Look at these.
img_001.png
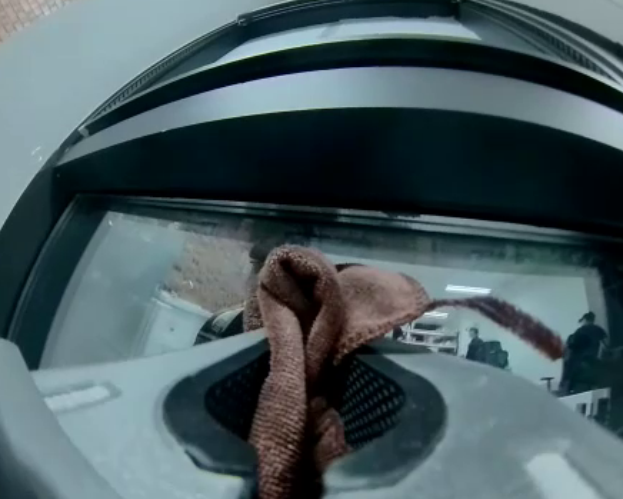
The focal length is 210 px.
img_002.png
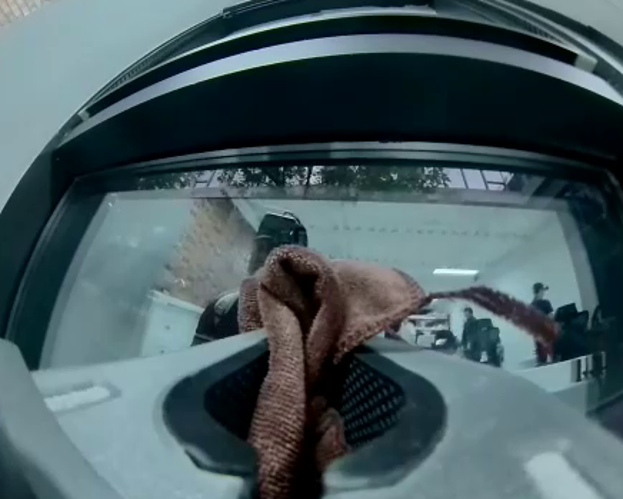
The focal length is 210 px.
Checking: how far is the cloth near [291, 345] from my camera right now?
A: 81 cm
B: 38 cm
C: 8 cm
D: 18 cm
C: 8 cm
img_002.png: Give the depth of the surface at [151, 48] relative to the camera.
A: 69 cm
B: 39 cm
B: 39 cm
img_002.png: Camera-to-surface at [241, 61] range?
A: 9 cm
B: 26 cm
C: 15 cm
C: 15 cm
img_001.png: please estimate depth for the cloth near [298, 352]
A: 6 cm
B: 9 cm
B: 9 cm
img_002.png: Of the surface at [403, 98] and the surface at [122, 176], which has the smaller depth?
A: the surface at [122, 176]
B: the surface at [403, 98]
B: the surface at [403, 98]
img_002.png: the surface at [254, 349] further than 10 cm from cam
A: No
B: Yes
A: No
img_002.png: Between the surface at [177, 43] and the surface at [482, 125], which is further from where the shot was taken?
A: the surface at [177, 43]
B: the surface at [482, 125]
A: the surface at [177, 43]
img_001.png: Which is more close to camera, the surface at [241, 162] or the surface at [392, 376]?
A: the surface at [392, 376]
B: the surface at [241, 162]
A: the surface at [392, 376]
